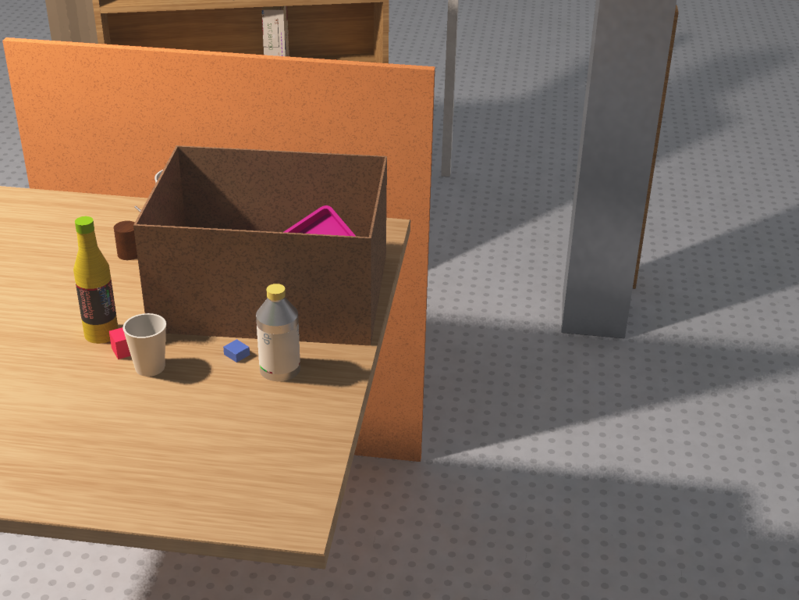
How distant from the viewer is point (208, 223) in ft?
7.467

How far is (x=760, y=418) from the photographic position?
3348 millimetres

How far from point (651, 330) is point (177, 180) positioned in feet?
6.457

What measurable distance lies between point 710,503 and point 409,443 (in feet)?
2.660

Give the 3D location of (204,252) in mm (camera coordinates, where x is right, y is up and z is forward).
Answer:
(-331, 80, 1961)

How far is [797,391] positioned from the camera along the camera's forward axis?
11.342 feet

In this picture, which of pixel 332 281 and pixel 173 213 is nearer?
pixel 332 281

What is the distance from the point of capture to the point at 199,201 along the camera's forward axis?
2.249 m

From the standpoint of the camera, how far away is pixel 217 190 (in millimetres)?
2232

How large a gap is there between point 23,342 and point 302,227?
54.0 centimetres

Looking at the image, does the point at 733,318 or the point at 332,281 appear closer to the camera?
the point at 332,281

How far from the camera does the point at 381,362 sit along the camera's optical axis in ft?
9.837

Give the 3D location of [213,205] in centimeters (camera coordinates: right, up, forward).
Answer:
(-36.1, 18.4, 225.1)

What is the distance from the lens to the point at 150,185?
279.7 cm

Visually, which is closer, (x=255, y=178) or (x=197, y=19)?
(x=255, y=178)

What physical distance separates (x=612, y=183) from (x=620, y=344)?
0.555 metres

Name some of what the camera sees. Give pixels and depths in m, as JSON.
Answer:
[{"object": "cylinder", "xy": [125, 240], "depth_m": 2.237}]

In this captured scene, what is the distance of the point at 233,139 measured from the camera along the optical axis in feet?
8.846
